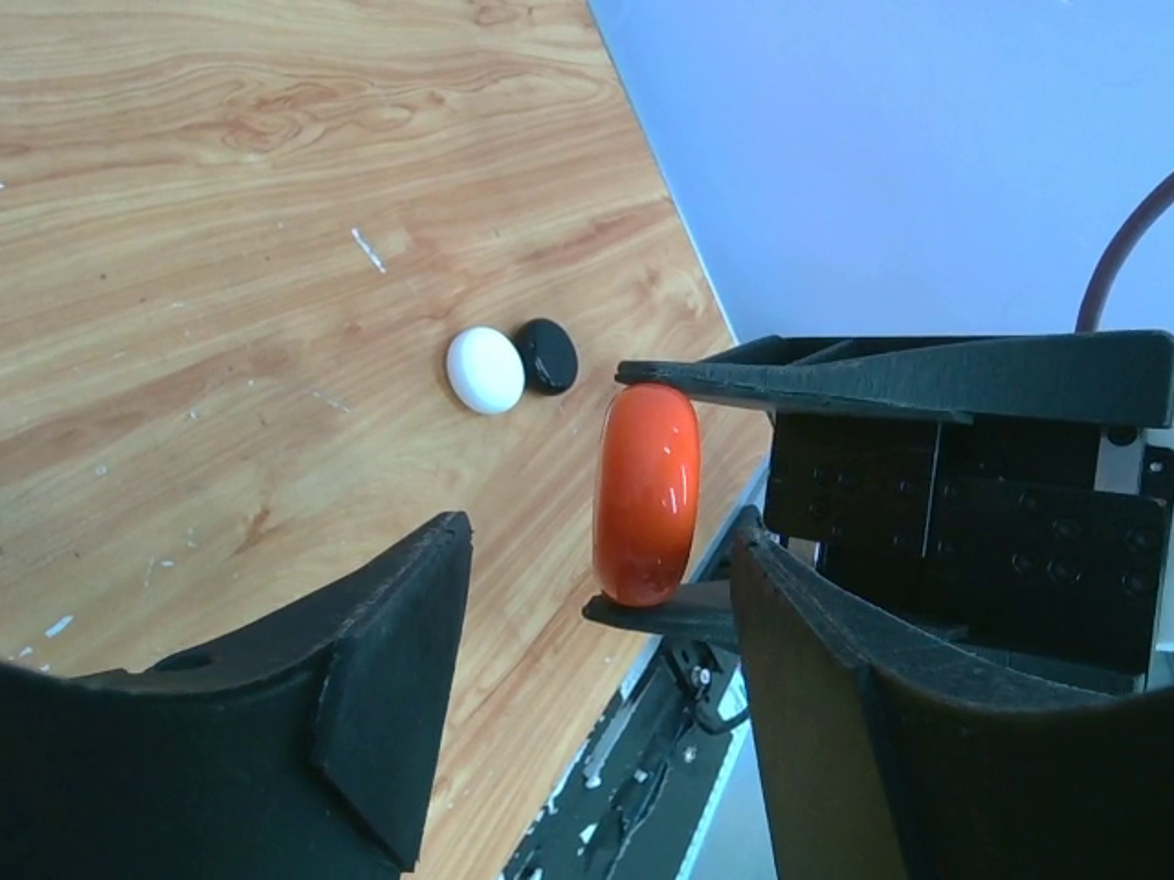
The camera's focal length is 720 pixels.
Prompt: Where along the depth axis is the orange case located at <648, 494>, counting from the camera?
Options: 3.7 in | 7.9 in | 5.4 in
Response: 5.4 in

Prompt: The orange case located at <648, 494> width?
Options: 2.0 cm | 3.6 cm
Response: 2.0 cm

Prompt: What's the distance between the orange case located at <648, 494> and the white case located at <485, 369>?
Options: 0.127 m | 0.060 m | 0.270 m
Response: 0.270 m

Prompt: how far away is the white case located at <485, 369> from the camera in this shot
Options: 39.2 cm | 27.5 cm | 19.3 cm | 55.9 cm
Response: 39.2 cm

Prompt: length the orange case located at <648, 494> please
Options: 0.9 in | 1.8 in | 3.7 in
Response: 1.8 in

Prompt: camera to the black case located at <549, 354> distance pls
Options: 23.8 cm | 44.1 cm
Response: 44.1 cm

